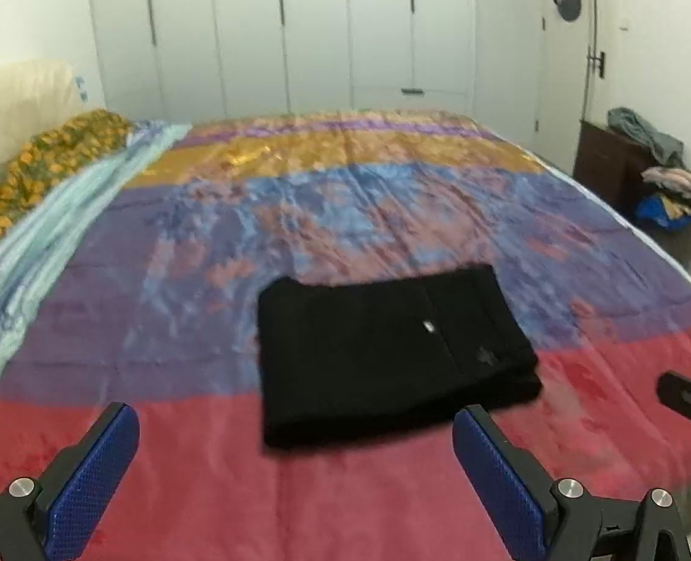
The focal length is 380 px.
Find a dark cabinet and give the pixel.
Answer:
(611, 162)

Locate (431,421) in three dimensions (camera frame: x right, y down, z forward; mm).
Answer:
(88, 138, 349)

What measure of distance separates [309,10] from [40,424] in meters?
2.267

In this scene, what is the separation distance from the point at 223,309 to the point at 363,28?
207.0 centimetres

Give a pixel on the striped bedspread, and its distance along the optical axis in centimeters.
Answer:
[237, 504], 27.4 centimeters

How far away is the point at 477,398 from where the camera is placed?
35.4 cm

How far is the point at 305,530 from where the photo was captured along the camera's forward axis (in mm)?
260

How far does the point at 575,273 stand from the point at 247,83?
2061 mm

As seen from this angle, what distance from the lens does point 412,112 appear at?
5.138 ft

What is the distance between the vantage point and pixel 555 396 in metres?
0.371

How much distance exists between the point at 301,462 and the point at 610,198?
6.487 ft

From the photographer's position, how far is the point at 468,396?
0.352 meters

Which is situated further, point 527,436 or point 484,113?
point 484,113

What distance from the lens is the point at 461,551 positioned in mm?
239

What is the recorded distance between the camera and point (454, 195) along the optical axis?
78.5 centimetres

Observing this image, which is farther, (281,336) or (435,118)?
(435,118)

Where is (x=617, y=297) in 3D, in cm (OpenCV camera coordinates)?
(46.1, 2.2, 51.4)

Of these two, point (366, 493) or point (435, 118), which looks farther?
point (435, 118)

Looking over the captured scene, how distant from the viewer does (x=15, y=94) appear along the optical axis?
0.797 m
